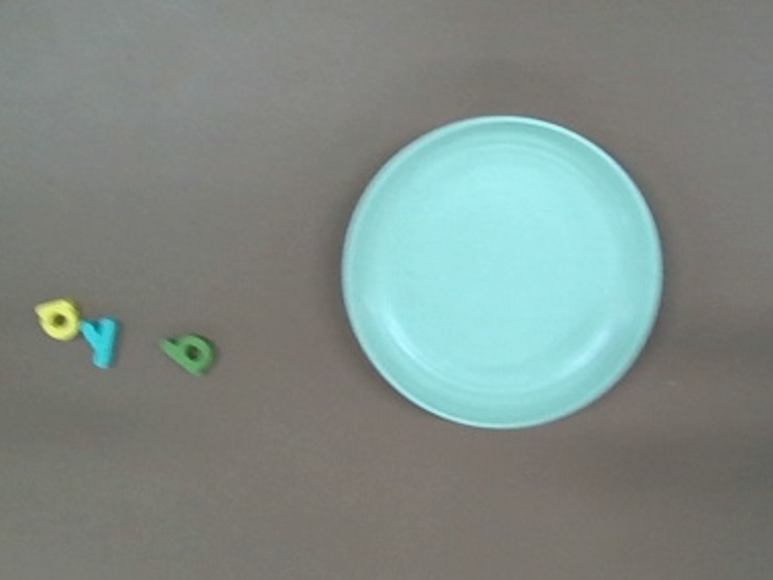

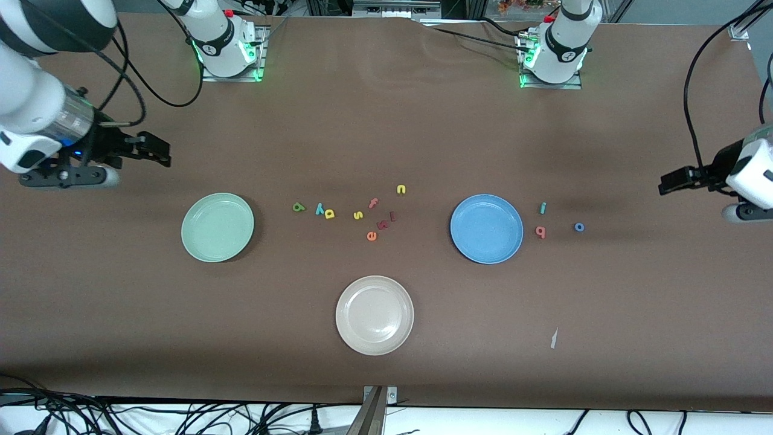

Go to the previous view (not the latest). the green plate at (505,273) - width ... 201 mm.
